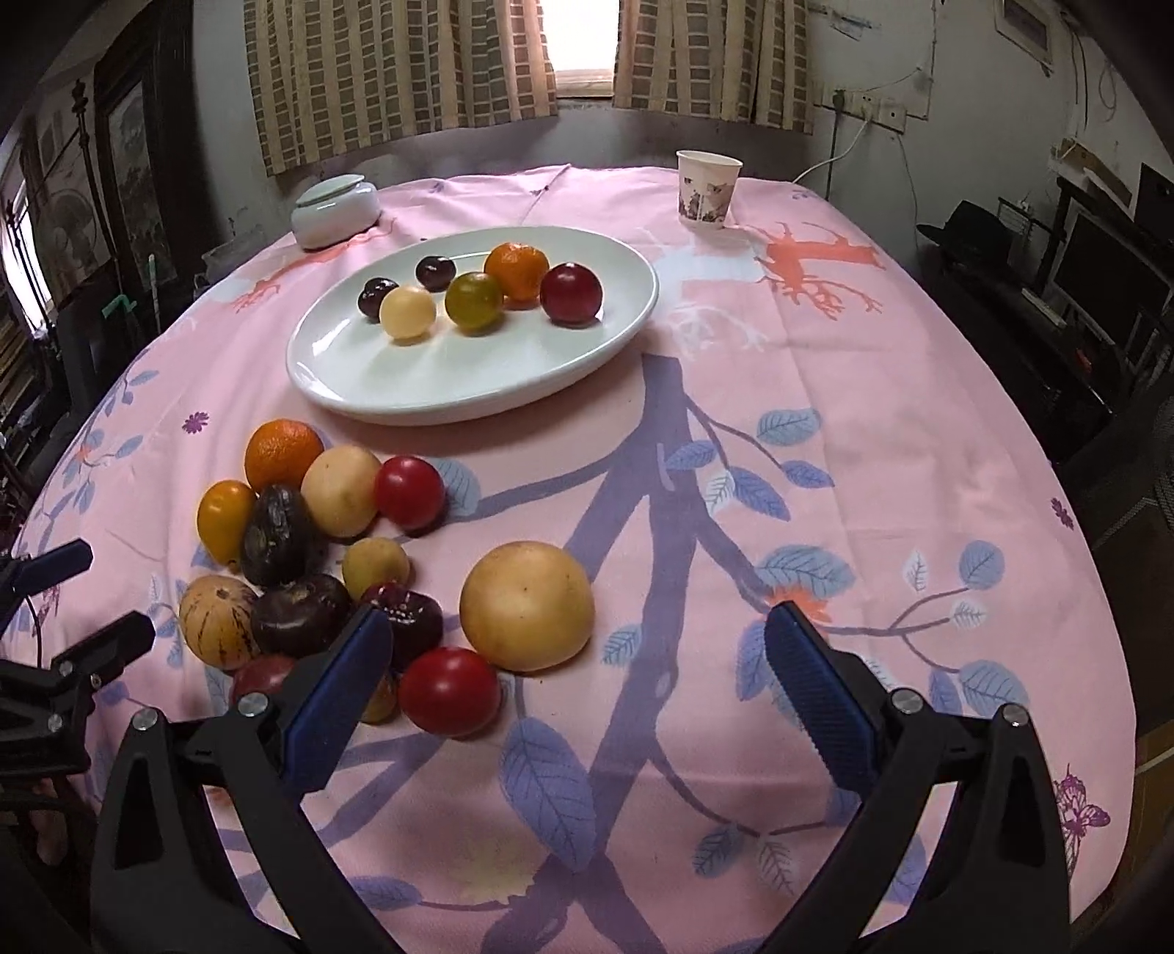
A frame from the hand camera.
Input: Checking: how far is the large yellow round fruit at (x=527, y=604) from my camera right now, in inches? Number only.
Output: 5.4
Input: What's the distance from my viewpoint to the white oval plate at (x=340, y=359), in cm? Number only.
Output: 27.5
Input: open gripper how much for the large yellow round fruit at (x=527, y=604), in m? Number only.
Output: 0.045
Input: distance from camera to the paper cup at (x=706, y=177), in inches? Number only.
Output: 14.9
